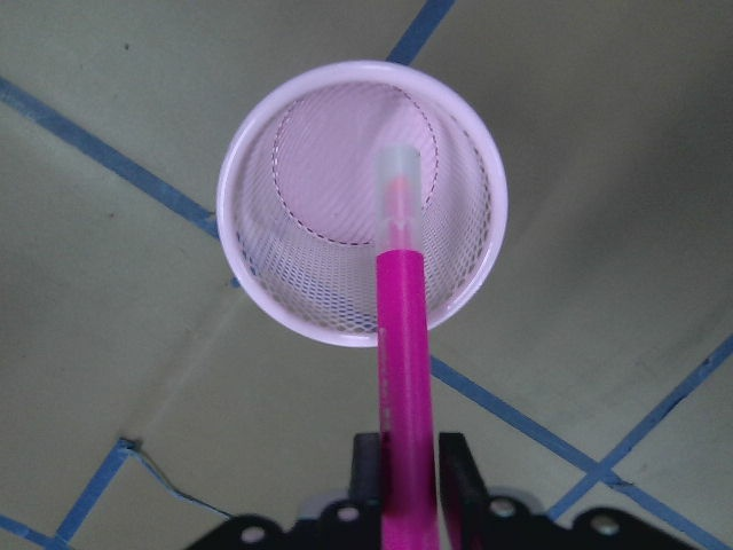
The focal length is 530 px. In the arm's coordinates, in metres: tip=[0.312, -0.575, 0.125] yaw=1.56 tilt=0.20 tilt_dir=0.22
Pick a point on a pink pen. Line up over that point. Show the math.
Pink pen: at (406, 409)
Going straight down, the gripper lands at: (408, 466)
Offset right in the picture ≈ -0.001 m
Offset up in the picture ≈ 0.021 m
Picture right, in the arm's axes = (cos(yaw), sin(yaw)) = (cos(1.56), sin(1.56)) = (0.011, 1.000)
Picture up, in the arm's axes = (-sin(yaw), cos(yaw)) = (-1.000, 0.011)
Move = offset right · picture right + offset up · picture up = -0.001 · (0.011, 1.000) + 0.021 · (-1.000, 0.011) = (-0.021, -0.001) m
New position = tip + move = (0.312, -0.575) + (-0.021, -0.001) = (0.291, -0.576) m
Distance to move = √((-0.021)² + (-0.001)²) = 0.021 m
Lined up to begin with (within 0.02 m)? 0.021 ≥ 0.02, so no
